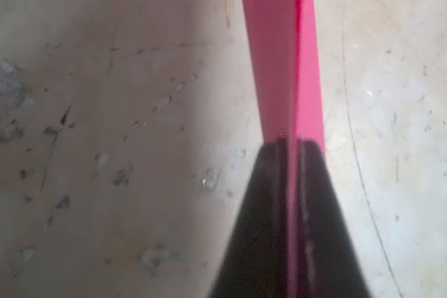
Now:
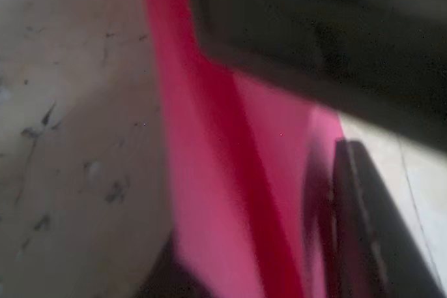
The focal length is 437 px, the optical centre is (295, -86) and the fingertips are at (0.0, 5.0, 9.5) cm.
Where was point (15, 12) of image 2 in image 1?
[35, 32]
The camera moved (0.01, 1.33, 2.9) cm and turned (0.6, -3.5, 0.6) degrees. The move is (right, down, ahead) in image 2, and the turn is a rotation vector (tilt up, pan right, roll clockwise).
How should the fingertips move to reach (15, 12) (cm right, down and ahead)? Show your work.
Same point in image 1: (35, 32)
Lens distortion: small
Corrected for the turn = (35, 32) rotated by (-0.6, 3.5, -0.6) degrees = (70, 35)
Disparity in x = 70 - 15 = 55 px
Pixels from centre = 70 - 295 = -225 px
Depth = (focal length * move right - pixels from centre * move ahead) / disparity = (437 * 0.01 - (-225) * 2.9) / 55 = (4.37 - (-652.5)) / 55 = 656.87 / 55 = 11.9 cm
Right of the camera ≈ -7.6 cm
Down from the camera ≈ 2.5 cm
Offset = (right, down, depth) - fingertips = (-7.6, 2.5, 11.9) - (0.0, 5.0, 9.5) = (-7.6, -2.5, 2.4) cm
Between the fingers? no
